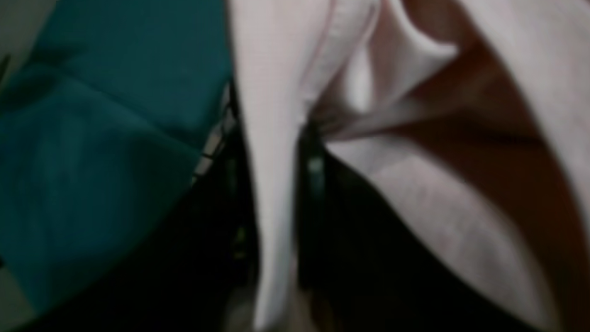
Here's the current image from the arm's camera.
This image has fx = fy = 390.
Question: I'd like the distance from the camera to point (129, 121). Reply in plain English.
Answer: About 31 cm.

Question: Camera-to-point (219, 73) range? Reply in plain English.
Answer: I'd estimate 29 cm.

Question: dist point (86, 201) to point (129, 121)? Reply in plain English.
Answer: Roughly 7 cm.

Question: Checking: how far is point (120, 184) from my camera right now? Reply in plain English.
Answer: About 29 cm from the camera.

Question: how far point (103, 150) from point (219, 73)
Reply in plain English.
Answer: 12 cm

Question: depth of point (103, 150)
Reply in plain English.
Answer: I'd say 31 cm.

